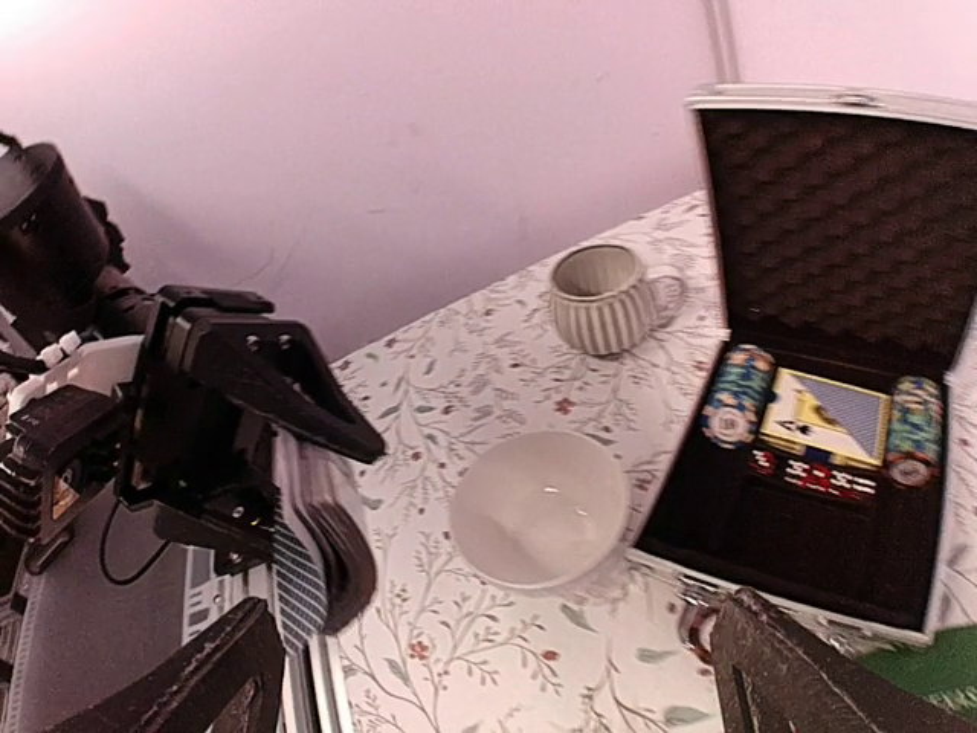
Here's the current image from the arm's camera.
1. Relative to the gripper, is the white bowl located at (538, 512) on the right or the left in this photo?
Right
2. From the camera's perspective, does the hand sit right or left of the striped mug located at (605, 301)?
Left
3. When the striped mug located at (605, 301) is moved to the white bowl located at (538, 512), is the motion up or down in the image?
Down
